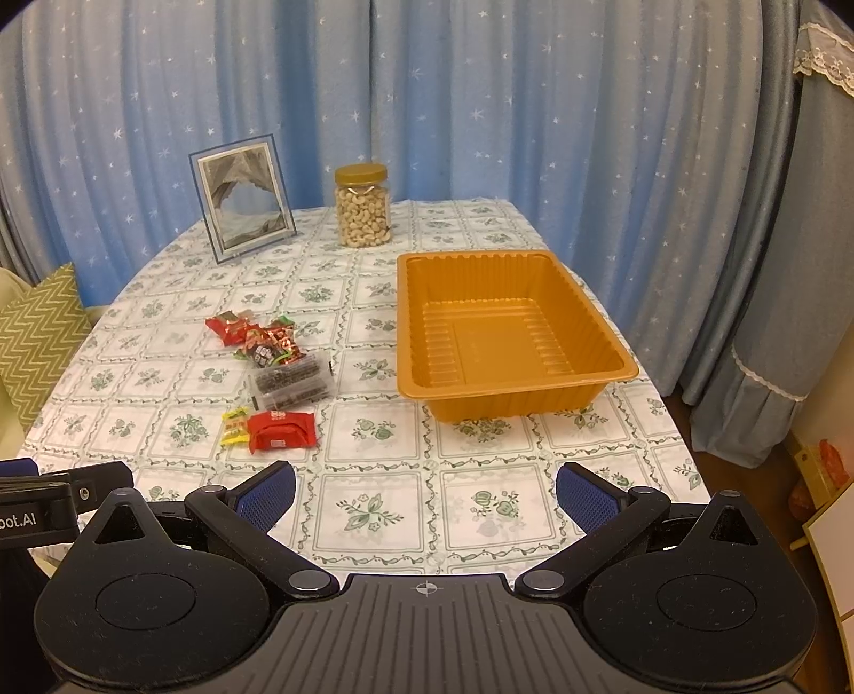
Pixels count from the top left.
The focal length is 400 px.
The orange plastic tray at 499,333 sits 483 mm from the camera.
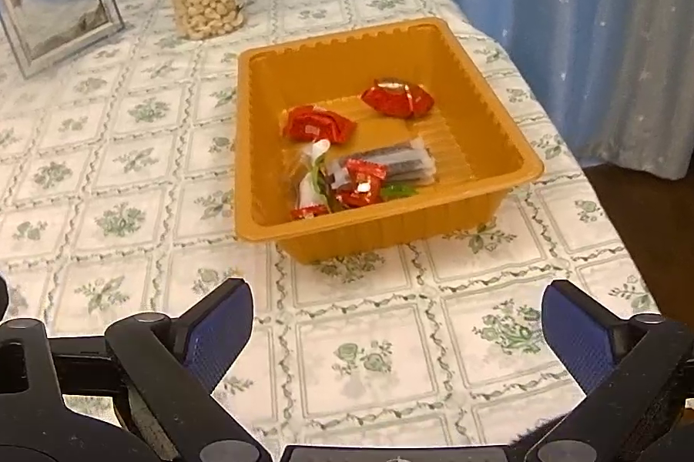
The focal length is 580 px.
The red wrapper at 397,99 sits 551 mm from the camera.
